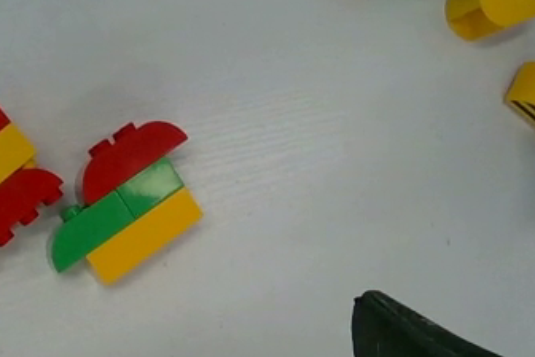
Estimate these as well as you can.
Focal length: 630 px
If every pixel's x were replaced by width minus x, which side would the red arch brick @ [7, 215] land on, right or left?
right
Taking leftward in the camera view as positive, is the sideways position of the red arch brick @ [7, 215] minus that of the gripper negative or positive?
positive
